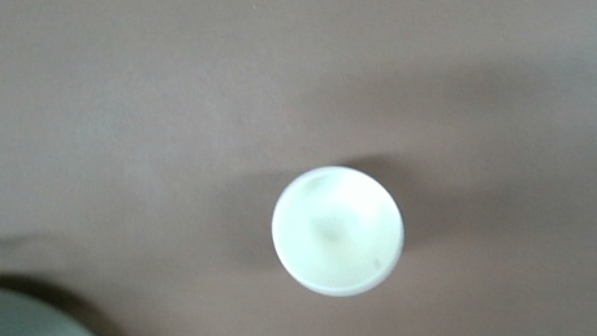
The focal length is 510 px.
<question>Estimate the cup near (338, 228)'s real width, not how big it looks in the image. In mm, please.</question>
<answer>approx. 78 mm</answer>
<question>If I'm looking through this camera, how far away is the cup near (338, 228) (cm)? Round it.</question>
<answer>approx. 30 cm</answer>
